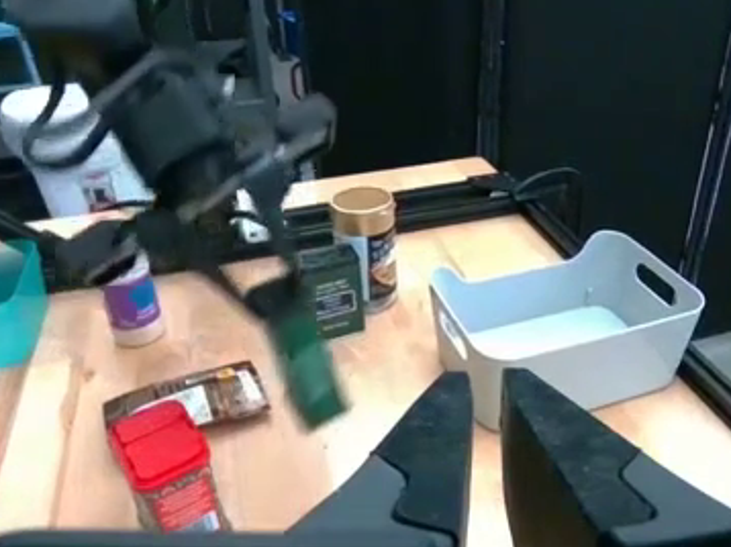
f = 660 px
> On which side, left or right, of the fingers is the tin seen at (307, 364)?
To reach the tin seen at (307, 364), the hand has to go left.
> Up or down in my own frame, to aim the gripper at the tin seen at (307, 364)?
For pointing at the tin seen at (307, 364), the required vertical shift in gripper coordinates is down.
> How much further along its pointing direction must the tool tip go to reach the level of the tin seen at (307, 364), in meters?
Along the tool axis, the tin seen at (307, 364) sits beyond the tool tip by 0.246 meters.
